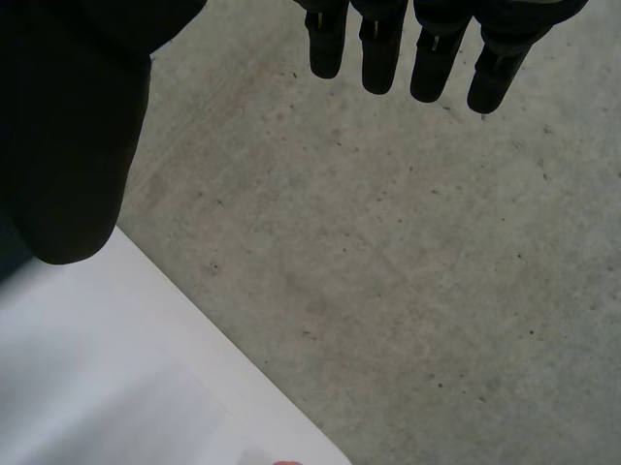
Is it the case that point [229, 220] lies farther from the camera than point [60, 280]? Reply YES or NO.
YES
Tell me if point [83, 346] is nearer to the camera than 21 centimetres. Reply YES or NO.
NO
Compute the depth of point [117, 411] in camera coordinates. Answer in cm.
36.9 centimetres
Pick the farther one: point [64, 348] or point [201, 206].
point [201, 206]
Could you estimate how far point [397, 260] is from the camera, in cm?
66.9 centimetres
